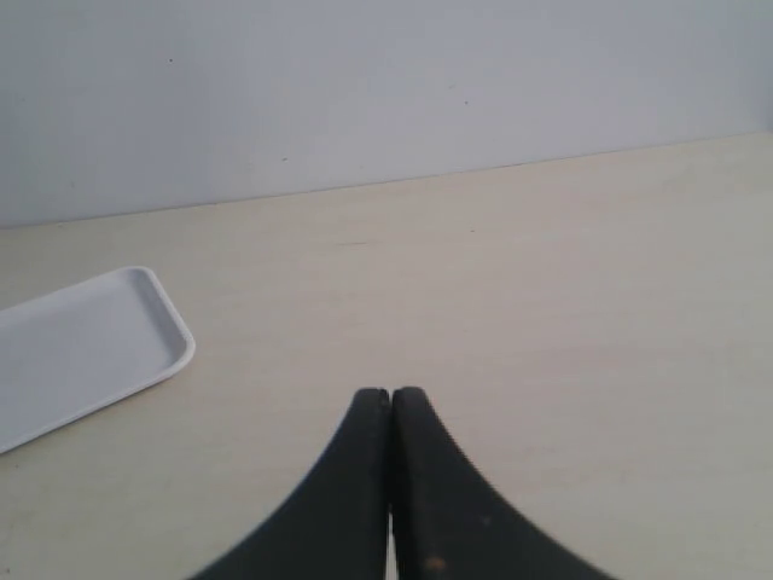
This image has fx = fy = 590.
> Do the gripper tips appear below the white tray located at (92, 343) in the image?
Yes
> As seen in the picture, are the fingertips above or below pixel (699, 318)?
Below
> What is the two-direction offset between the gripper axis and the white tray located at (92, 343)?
9.2 inches to the left; 6.0 inches down
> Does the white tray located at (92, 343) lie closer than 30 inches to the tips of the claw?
Yes
